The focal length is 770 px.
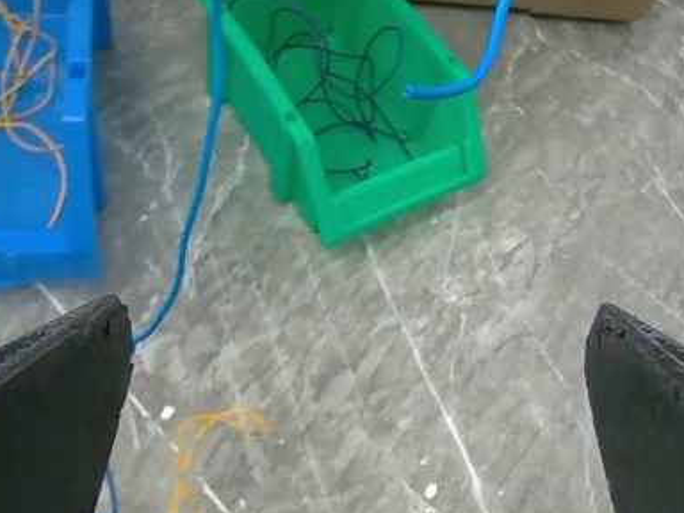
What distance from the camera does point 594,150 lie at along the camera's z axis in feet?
1.807

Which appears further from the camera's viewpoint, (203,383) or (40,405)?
(203,383)

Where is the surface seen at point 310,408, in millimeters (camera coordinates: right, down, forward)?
(-16, 81, 419)

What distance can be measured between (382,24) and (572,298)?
0.710 feet

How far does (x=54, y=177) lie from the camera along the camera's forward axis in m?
0.463

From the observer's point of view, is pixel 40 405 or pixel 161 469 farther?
pixel 161 469

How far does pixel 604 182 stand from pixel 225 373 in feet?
0.976

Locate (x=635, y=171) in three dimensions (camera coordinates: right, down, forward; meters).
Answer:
(0.214, -0.062, 0.546)

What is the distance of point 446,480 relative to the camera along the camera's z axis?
1.340ft

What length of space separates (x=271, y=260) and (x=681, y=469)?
375 mm

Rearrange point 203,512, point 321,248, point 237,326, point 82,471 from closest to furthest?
point 82,471, point 203,512, point 237,326, point 321,248

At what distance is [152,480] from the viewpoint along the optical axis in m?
0.388

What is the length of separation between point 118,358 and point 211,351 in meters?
0.286

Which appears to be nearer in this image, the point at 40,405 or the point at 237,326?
the point at 40,405

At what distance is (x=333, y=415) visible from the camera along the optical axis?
0.418m

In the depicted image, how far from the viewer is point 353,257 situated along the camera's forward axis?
47.2 centimetres

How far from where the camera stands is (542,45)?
0.602 metres

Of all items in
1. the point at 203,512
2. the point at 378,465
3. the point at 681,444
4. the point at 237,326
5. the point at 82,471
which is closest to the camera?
the point at 681,444

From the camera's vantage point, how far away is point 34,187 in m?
0.458

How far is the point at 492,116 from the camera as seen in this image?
0.552 meters

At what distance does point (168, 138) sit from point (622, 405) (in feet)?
1.373

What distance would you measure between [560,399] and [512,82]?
0.253 meters

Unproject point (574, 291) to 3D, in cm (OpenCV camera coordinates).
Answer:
(14.9, 2.2, 48.4)
